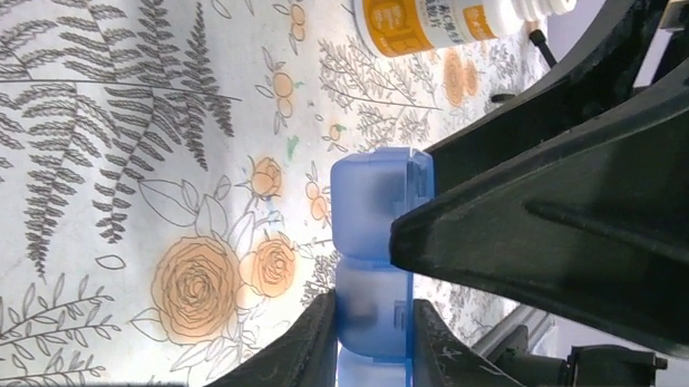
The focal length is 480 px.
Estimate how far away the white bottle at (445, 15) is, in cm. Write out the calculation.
Physical size ≈ 10.1 cm
Endpoints: (356, 15), (550, 15)
Apparent size = 550 − 356 = 194 px
Distance from the camera = focal length × physical size / apparent size = 480 × 10.1 / 194 = 25.0 cm
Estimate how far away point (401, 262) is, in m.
0.117
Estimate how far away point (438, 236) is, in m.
0.114
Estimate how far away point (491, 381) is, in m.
0.081
